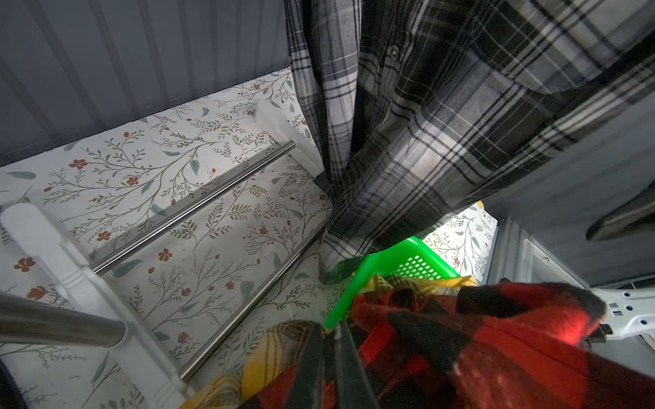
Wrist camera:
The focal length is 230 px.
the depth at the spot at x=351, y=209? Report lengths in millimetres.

253 mm

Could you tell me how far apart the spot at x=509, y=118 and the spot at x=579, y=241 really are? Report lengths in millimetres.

713 mm

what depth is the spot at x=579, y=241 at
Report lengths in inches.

23.3 in

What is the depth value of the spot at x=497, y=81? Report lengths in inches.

5.4 in

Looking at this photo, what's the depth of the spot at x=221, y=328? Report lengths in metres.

0.279 m

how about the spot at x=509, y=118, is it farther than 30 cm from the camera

No

